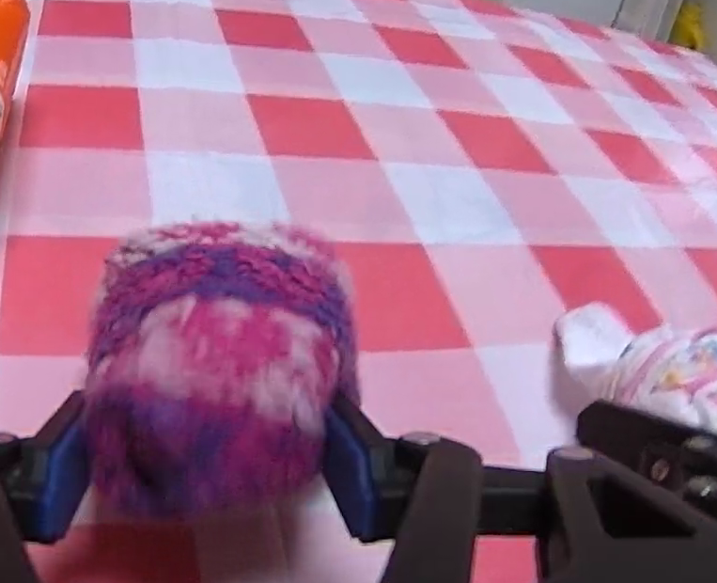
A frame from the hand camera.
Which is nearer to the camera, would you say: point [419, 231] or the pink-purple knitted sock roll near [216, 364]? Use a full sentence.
In the comparison between point [419, 231] and the pink-purple knitted sock roll near [216, 364], the closer to the camera is the pink-purple knitted sock roll near [216, 364].
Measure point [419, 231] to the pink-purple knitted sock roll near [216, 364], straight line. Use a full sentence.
The vector from point [419, 231] to the pink-purple knitted sock roll near [216, 364] has a length of 16.8 cm.
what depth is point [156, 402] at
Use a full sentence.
The z-distance from the camera to point [156, 402] is 12.0 cm.
